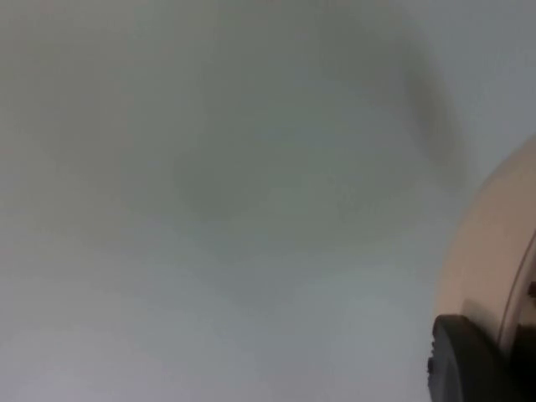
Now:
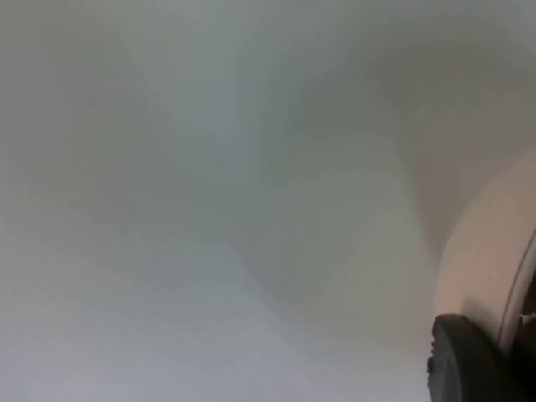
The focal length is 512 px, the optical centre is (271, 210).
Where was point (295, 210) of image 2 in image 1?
[190, 160]
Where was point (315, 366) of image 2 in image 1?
[207, 280]
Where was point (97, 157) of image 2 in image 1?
[37, 116]
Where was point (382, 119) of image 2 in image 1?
[256, 92]
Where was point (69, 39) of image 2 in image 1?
[17, 28]
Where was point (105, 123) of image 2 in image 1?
[42, 91]
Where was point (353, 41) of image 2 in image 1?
[232, 32]
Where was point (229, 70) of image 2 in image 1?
[138, 52]
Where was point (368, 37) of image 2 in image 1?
[243, 29]
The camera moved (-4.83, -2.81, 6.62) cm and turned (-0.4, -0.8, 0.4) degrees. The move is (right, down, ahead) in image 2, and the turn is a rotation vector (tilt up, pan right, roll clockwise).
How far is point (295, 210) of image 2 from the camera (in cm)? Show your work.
Same point in image 1: (190, 160)
Lens distortion: small
With the camera's turn undone = (190, 160) rotated by (0.4, 0.8, -0.4) degrees = (197, 157)
Parallax in x = 197 - 295 = -98 px
Pixels from centre = 197 - 271 = -74 px
Depth = (focal length * move right - pixels from centre * move ahead) / parallax = (512 * (-4.83) - (-74) * 6.62) / (-98) = (-2472.96 - (-489.88)) / (-98) = -1983.08 / (-98) = 20.2 cm
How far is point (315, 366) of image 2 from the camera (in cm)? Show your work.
Same point in image 1: (207, 280)
Lens distortion: small
With the camera's turn undone = (207, 280) rotated by (0.4, 0.8, -0.4) degrees = (215, 277)
Parallax in x = 215 - 315 = -100 px
Pixels from centre = 215 - 271 = -56 px
Depth = (focal length * move right - pixels from centre * move ahead) / parallax = (512 * (-4.83) - (-56) * 6.62) / (-100) = (-2472.96 - (-370.72)) / (-100) = -2102.24 / (-100) = 21.0 cm
